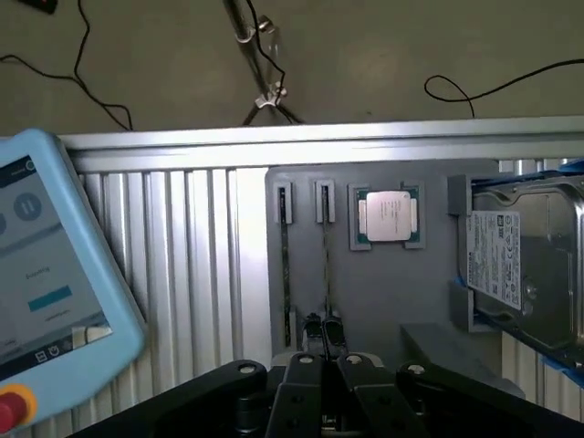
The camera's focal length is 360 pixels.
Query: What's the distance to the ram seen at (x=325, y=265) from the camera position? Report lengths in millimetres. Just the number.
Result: 315
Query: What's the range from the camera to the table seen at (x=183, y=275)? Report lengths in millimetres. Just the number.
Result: 338
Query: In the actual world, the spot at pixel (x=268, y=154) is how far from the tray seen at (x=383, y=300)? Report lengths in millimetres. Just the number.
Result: 166
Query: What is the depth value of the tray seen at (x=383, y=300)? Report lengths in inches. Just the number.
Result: 12.4
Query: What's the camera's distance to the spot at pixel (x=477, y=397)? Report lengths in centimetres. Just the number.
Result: 8.7
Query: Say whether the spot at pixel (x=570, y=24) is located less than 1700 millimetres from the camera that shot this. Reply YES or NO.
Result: YES
